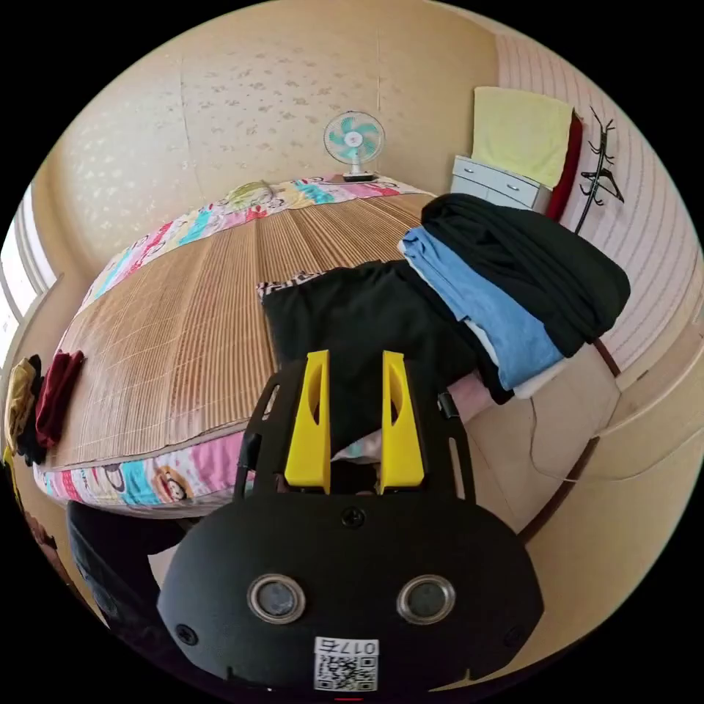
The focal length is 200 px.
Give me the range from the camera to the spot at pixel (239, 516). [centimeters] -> 4.2 centimeters
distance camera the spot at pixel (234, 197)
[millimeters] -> 974 millimeters
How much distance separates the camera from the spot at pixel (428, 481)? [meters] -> 0.058 meters
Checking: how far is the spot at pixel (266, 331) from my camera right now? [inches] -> 13.8 inches
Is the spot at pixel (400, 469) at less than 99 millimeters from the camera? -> Yes
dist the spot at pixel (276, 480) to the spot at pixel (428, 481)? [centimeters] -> 5.0 centimeters
